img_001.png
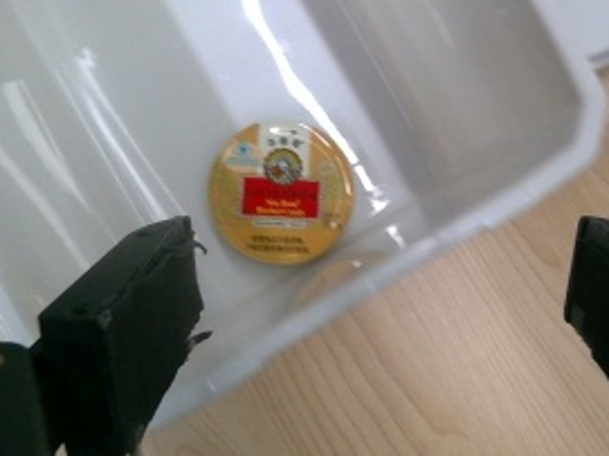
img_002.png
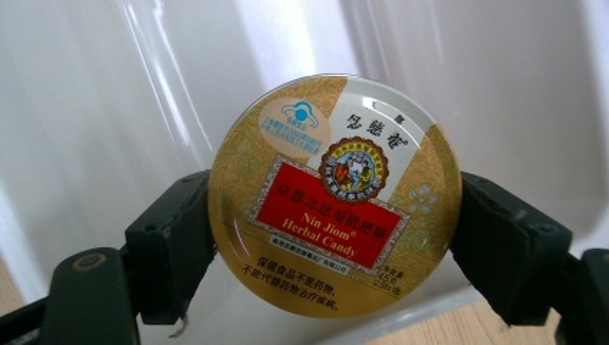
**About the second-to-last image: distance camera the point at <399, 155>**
Approximately 25.8 centimeters

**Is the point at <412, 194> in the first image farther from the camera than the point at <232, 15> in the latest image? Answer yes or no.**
Yes

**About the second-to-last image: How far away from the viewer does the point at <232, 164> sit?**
Approximately 23.8 centimeters

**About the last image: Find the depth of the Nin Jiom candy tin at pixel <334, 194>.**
Approximately 7.3 centimeters

